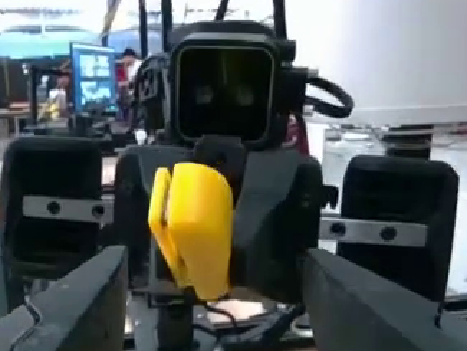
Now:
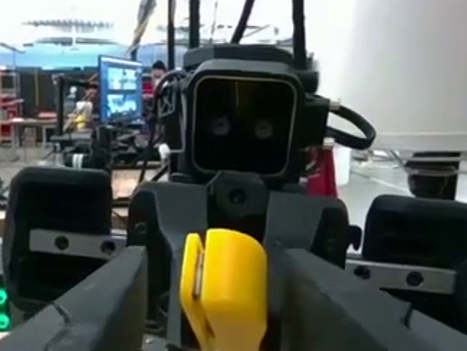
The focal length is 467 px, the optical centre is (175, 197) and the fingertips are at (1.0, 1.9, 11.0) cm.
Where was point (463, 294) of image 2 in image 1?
[434, 247]
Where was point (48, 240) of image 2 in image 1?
[40, 206]
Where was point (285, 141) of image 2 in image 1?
[265, 108]
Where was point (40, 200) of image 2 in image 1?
[32, 168]
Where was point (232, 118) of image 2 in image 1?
[214, 87]
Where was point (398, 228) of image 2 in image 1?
[373, 186]
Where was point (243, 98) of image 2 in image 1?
[225, 68]
